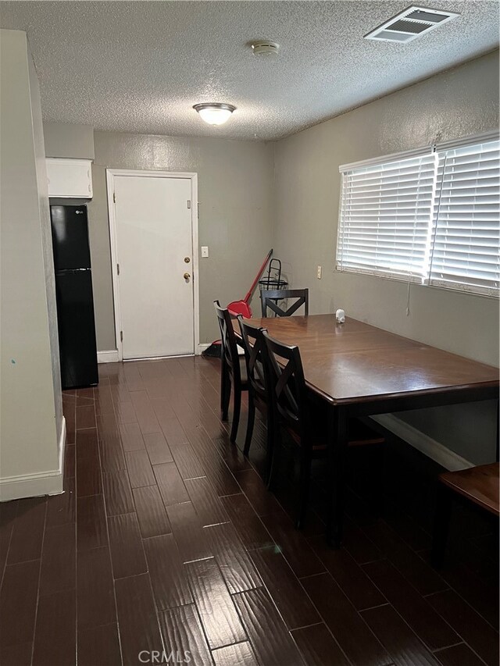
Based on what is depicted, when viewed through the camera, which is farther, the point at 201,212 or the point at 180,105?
the point at 201,212

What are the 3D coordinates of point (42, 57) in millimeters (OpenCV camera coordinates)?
(-1132, -1505, 2641)

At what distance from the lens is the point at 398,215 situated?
3.42 meters

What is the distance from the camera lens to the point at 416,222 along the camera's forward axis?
324 centimetres

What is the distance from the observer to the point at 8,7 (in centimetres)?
203

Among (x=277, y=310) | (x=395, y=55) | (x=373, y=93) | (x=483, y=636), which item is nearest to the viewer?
(x=483, y=636)

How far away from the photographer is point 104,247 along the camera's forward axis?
5.03 meters

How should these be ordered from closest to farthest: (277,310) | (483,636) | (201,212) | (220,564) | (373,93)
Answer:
1. (483,636)
2. (220,564)
3. (373,93)
4. (277,310)
5. (201,212)

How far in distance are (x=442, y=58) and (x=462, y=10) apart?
61 cm

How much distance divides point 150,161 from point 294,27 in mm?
3090

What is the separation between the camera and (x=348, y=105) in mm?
3684

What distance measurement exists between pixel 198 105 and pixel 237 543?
10.1 ft

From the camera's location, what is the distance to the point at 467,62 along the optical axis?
2701 millimetres

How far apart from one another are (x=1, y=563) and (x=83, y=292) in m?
2.61

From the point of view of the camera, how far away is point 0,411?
2.58 meters

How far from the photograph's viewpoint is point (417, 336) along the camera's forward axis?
127 inches

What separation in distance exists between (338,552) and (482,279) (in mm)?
1659

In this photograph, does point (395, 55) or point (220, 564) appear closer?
point (220, 564)

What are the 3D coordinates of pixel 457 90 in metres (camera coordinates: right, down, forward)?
(1.20, -1.41, 2.80)

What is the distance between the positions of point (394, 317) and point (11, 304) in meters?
2.46

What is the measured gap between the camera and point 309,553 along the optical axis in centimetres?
221

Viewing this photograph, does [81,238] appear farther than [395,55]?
Yes

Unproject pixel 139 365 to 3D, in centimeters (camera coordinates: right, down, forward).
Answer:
(-119, 34, 520)
